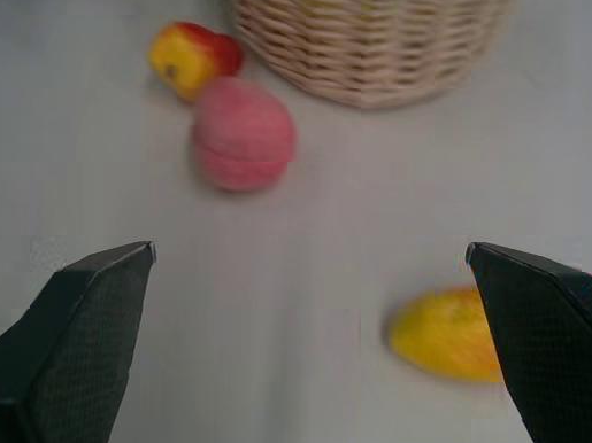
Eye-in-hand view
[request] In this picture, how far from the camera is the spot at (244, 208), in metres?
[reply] Its depth is about 0.269 m.
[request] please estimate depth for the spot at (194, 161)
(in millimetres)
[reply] About 284 mm.
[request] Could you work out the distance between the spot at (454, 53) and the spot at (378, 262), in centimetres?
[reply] ~13.9 cm
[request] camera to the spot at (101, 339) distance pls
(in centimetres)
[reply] Roughly 7.2 cm from the viewpoint.
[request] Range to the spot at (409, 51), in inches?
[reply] Approximately 10.6 in.
